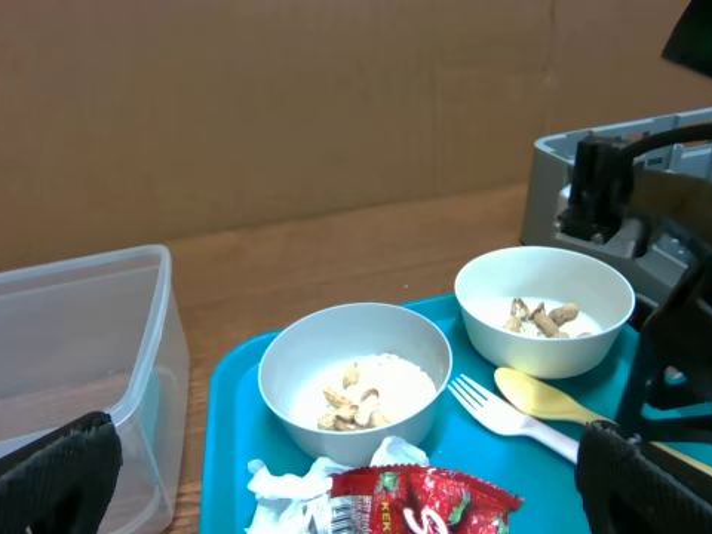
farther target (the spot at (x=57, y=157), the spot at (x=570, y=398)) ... the spot at (x=57, y=157)
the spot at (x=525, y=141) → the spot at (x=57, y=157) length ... 56.8 centimeters
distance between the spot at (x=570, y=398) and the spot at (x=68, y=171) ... 56.7 centimeters
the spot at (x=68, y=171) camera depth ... 55.4 centimeters
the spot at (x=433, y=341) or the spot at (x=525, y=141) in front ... the spot at (x=433, y=341)
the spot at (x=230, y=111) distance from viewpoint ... 55.0 centimeters
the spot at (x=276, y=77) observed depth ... 54.0 centimeters
